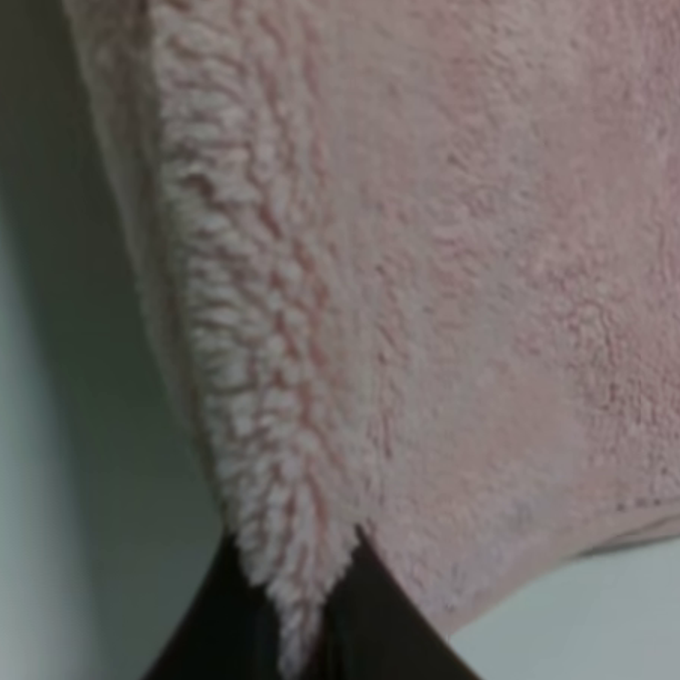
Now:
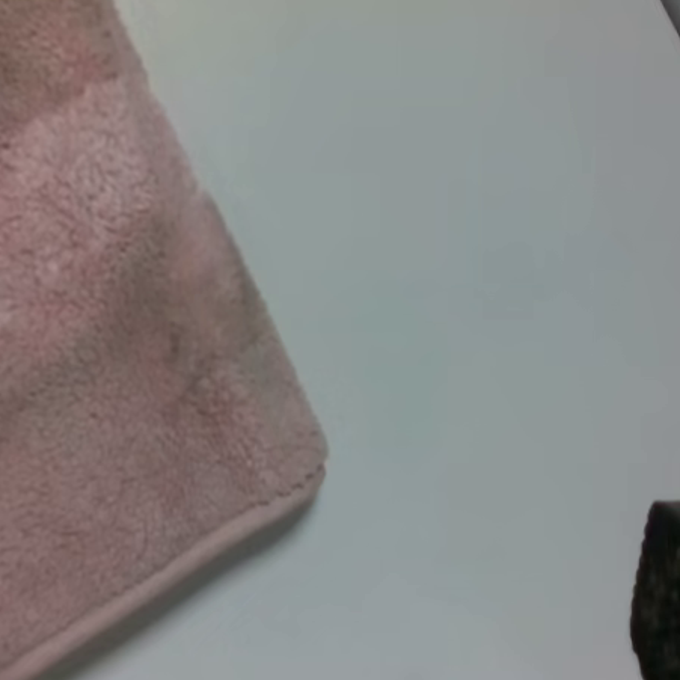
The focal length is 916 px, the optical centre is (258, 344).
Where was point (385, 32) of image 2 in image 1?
out of view
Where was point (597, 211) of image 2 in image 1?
out of view
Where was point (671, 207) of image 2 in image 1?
out of view
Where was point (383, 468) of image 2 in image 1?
out of view
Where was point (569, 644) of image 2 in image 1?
out of view
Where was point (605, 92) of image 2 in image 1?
out of view
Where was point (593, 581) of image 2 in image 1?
out of view
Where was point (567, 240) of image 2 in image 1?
out of view
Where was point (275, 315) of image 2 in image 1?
out of view
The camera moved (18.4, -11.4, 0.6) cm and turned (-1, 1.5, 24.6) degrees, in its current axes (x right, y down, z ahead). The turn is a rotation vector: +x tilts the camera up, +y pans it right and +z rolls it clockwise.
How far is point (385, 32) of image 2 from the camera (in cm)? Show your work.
Same point in image 1: out of view, so can't triangulate
Estimated depth ≈ 29.0 cm
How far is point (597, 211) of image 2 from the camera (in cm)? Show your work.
Same point in image 1: out of view, so can't triangulate
Estimated depth ≈ 31.8 cm
